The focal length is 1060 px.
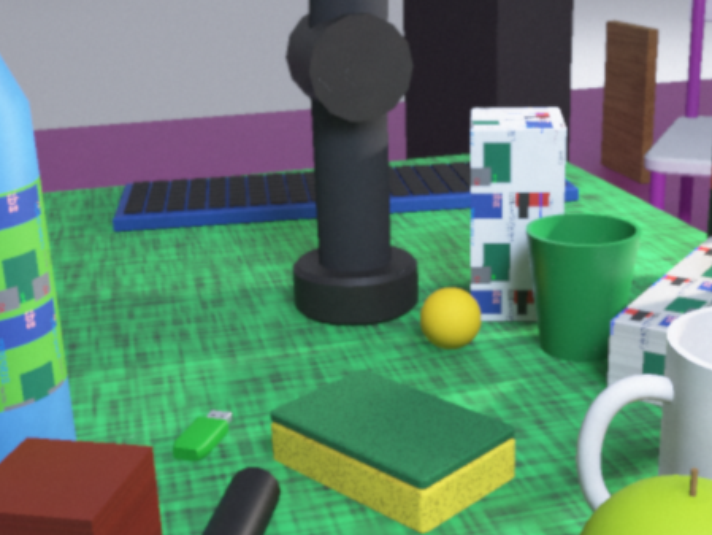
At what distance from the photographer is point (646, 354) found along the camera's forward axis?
0.595m

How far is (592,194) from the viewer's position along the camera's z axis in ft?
3.390

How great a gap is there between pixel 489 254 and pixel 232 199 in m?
0.354

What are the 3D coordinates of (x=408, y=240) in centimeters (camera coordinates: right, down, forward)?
(4.5, -2.3, 91.4)

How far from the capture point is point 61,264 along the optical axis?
34.92 inches

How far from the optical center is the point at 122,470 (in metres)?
0.437

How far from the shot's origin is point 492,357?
2.208 ft

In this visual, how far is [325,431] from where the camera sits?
525 mm

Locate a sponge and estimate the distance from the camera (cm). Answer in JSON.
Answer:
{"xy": [394, 448], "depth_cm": 50.5}

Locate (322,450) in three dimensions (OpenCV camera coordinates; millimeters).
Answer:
(-16, 90, 523)

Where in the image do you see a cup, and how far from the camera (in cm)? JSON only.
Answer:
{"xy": [581, 280], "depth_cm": 63.6}

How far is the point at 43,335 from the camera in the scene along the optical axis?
1.786 feet

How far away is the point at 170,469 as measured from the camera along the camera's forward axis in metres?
0.555

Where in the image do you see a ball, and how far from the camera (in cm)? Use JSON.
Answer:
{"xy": [451, 318], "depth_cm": 66.6}
